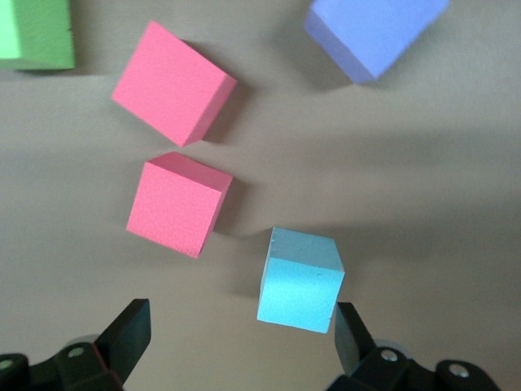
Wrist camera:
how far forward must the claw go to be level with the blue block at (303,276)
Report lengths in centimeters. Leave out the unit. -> 7.9
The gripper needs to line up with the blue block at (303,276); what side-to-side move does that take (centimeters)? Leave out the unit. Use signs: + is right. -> 4.1
